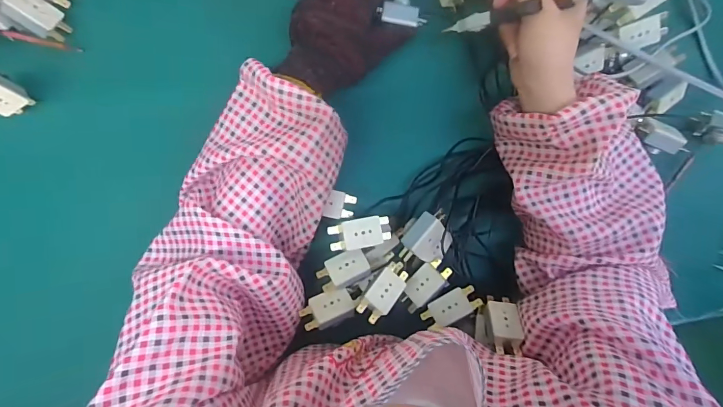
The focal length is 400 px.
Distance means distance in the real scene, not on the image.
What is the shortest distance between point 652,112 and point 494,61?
0.179 metres

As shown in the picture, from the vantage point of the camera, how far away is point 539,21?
30.6 cm

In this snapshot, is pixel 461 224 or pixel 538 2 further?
pixel 461 224

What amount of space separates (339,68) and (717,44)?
47.9 cm

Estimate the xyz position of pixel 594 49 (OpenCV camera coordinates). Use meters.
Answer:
(0.236, -0.156, 0.399)

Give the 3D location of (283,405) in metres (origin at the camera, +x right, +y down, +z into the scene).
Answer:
(-0.050, 0.128, 0.256)

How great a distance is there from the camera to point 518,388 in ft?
0.889

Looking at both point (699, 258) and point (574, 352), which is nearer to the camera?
point (574, 352)

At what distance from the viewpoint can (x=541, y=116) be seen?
12.55 inches

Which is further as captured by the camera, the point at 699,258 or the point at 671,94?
the point at 699,258

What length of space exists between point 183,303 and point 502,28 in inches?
13.58

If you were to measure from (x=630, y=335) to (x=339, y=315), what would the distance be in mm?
233

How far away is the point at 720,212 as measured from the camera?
464 millimetres

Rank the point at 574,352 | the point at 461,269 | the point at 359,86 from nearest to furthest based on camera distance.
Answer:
1. the point at 574,352
2. the point at 461,269
3. the point at 359,86

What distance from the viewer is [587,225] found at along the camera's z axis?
346mm

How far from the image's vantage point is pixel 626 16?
37.6 cm

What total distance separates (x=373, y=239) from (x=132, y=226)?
0.377 metres

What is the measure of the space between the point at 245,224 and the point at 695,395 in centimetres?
34.1

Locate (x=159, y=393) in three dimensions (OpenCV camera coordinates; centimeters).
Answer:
(-12.8, 12.0, 25.5)

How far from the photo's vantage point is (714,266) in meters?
0.490

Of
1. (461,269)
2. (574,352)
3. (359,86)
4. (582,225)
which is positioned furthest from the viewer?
(359,86)

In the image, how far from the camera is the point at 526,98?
1.131ft

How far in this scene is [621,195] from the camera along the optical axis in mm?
368
